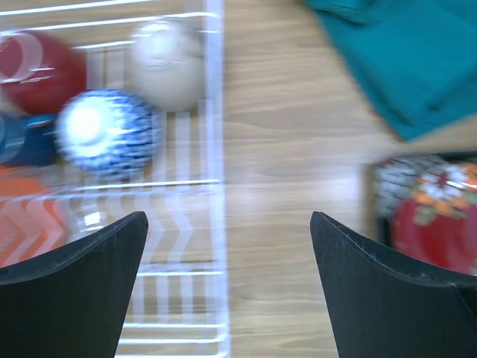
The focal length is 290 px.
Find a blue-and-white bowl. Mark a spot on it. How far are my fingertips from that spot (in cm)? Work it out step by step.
Where the fingertips would meet: pixel (227, 219), depth ≈ 14.9 cm
Blue-and-white bowl: pixel (108, 128), depth ≈ 31.8 cm
Ahead = object depth − fingertip depth = 31.8 − 14.9 = 16.9 cm
Right of the fingertips ≈ -13.8 cm
Down from the fingertips ≈ -7.8 cm
Distance = √(ahead² + right² + down²) = √(16.9² + (-13.8)² + (-7.8)²) = 23.2 cm
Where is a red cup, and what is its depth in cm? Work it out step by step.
Position in the image: (42, 72)
Opposite edges: (43, 32), (43, 113)
Apparent size = 113 − 32 = 81 px
Physical size ≈ 9.4 cm
Depth = focal length × physical size / apparent size = 290 × 9.4 / 81 = 33.7 cm
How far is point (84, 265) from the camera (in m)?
0.092
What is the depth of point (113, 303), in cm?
11.2
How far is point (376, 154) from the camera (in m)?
0.364
